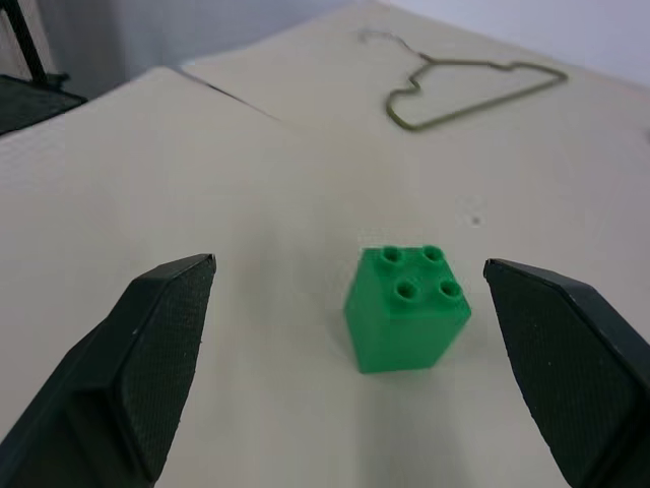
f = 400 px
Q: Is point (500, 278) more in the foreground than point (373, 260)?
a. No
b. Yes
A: b
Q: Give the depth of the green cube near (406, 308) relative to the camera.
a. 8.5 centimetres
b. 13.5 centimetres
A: b
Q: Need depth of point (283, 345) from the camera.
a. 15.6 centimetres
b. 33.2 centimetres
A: a
